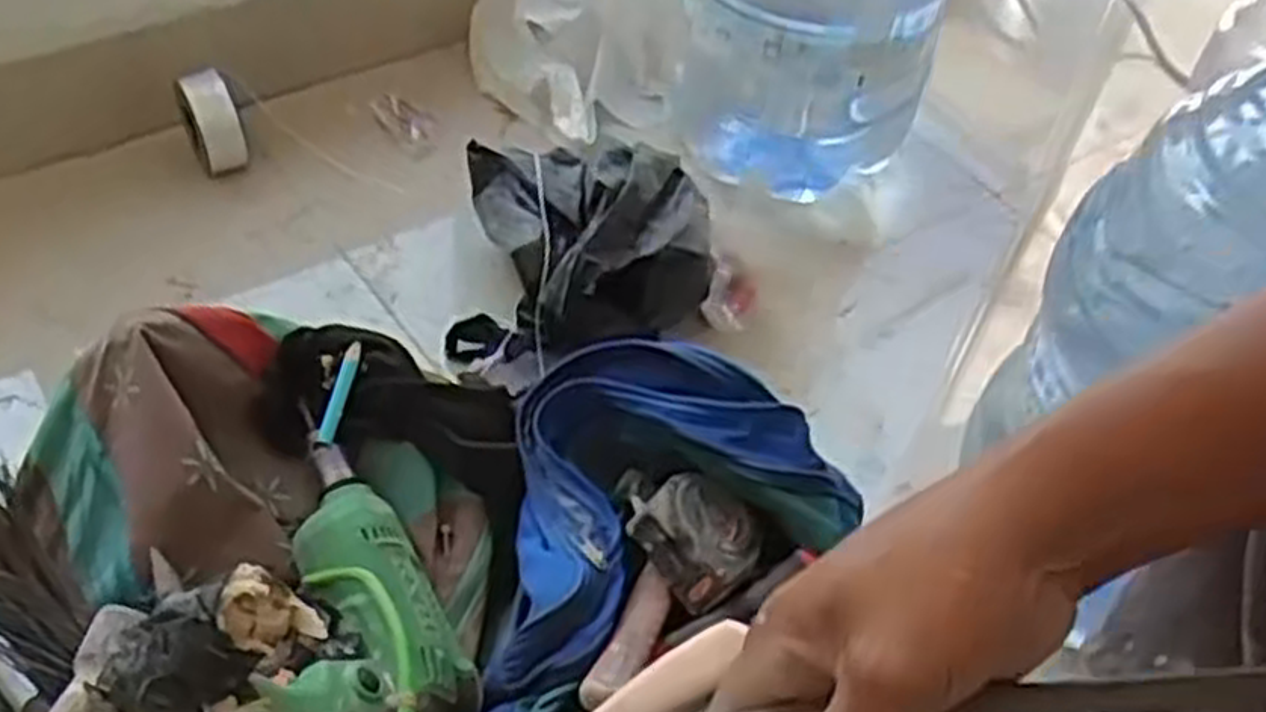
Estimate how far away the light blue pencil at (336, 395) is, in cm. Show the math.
Opposite edges: (356, 341), (320, 448)
True size across the view: about 7.3 cm
Apparent size = sqrt((356 - 320)^2 + (448 - 341)^2) = 113 px
Focal length: about 1100 px
Depth = focal length * true size / apparent size = 1100 * 7.3 / 113 = 71.1 cm
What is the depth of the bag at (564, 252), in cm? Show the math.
Opposite edges: (454, 325), (705, 323)
True size across the view: about 20.9 cm
Apparent size = sqrt((705 - 454)^2 + (325 - 323)^2) = 251 px
Depth = focal length * true size / apparent size = 1100 * 20.9 / 251 = 91.6 cm
